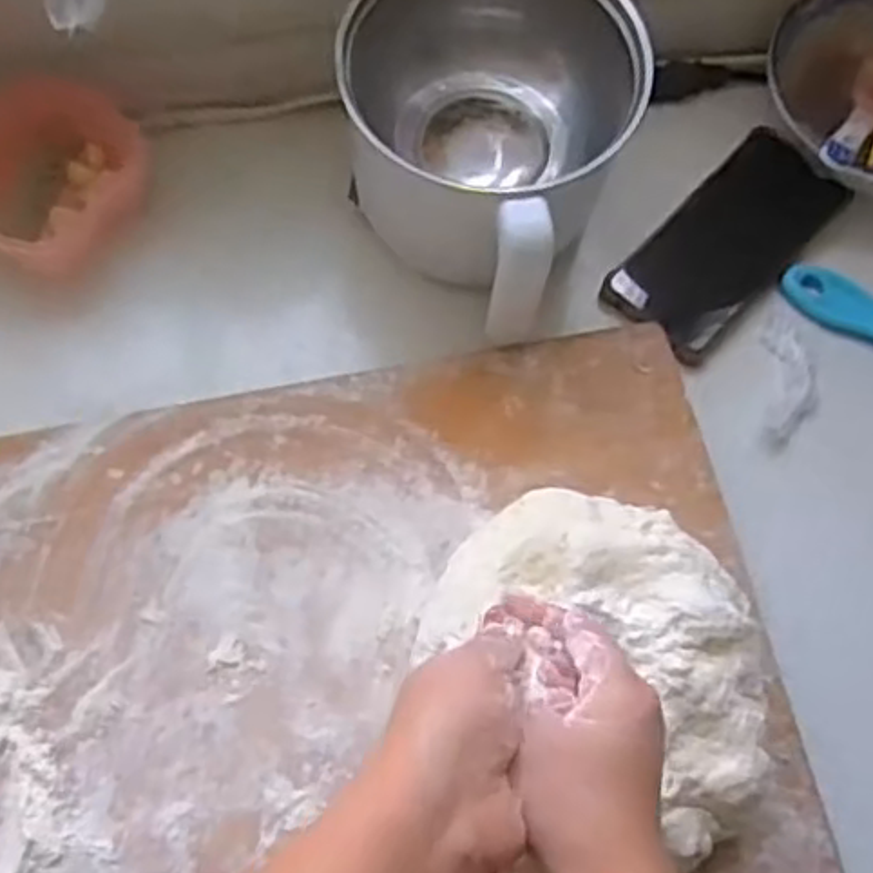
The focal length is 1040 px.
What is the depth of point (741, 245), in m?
0.65
